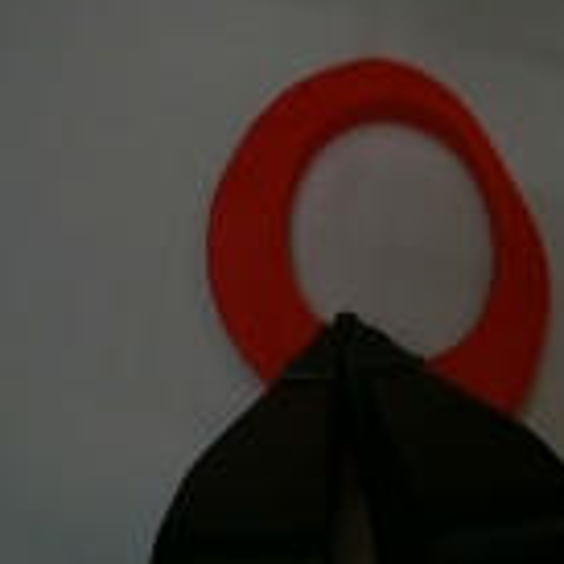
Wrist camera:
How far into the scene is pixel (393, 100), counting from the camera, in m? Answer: About 0.171 metres.
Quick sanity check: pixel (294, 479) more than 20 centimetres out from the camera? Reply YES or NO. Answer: NO
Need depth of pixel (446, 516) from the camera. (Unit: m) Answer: Estimated at 0.074 metres.
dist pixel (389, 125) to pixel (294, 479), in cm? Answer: Close to 10.5 centimetres.
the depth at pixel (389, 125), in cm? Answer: Pixel (389, 125) sits about 17.2 centimetres away.
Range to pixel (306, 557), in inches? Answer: 2.9 inches, roughly.
